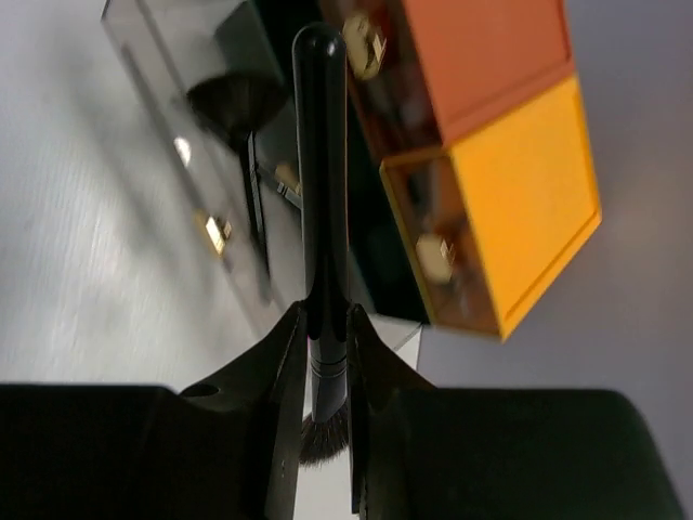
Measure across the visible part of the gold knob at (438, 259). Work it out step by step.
True size ~ 3.0 cm
Edge pixels: (419, 259), (454, 259)
Size in the image = 454 - 419 = 35 px
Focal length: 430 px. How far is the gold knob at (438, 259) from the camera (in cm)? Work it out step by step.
Distance = focal length * true size / size in the image = 430 * 3.0 / 35 = 36.9 cm
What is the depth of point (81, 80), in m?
0.35
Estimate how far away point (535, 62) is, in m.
0.37
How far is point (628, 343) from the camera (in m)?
0.43
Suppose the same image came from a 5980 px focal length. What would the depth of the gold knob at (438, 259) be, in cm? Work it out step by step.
Distance = focal length * true size / size in the image = 5980 * 3.0 / 35 = 512.6 cm
